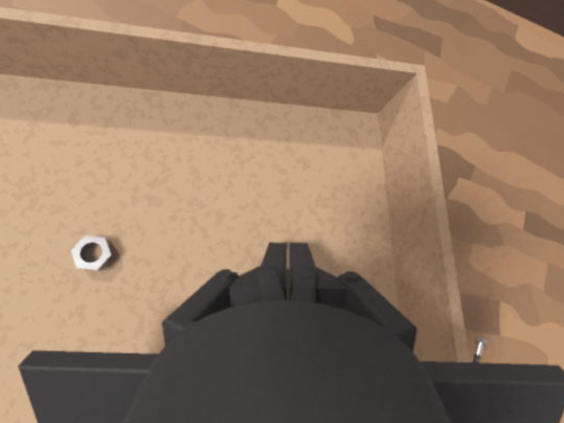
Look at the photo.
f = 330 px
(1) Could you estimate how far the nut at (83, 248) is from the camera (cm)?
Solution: about 13.4 centimeters
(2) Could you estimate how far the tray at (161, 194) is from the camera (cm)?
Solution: about 15.0 centimeters
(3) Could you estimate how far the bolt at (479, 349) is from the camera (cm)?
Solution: about 16.6 centimeters
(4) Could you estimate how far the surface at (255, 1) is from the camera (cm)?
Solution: about 19.1 centimeters
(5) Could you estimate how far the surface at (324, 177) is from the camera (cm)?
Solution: about 17.0 centimeters
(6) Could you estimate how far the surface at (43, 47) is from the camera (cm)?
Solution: about 13.1 centimeters
